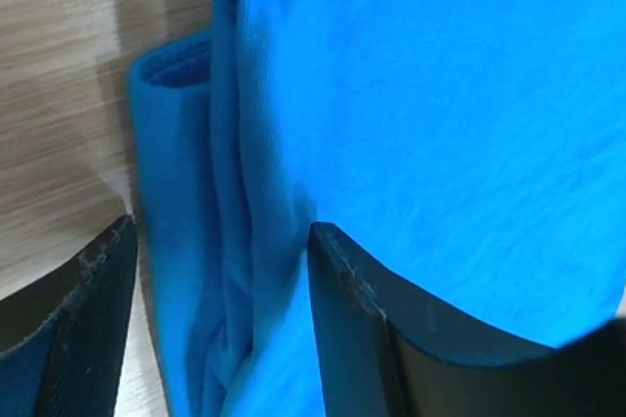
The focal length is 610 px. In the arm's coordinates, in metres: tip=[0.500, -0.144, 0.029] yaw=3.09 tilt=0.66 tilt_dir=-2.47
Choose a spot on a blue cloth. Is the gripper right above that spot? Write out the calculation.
Blue cloth: pixel (488, 102)
Going straight down, the gripper lands at: (224, 225)
Offset right in the image ≈ 0.081 m
Offset up in the image ≈ 0.019 m
Image right, in the arm's axes = (cos(yaw), sin(yaw)) = (cos(3.09), sin(3.09)) = (-0.999, 0.052)
Image up, in the arm's axes = (-sin(yaw), cos(yaw)) = (-0.052, -0.999)
Move = offset right × image right + offset up × image up = 0.081 × (-0.999, 0.052) + 0.019 × (-0.052, -0.999) = (-0.082, -0.015) m
Target = tip + move = (0.500, -0.144) + (-0.082, -0.015) = (0.418, -0.159) m
Distance to move = √((-0.082)² + (-0.015)²) = 0.083 m
Lined up (within 0.02 m)? 0.083 ≥ 0.02, so no
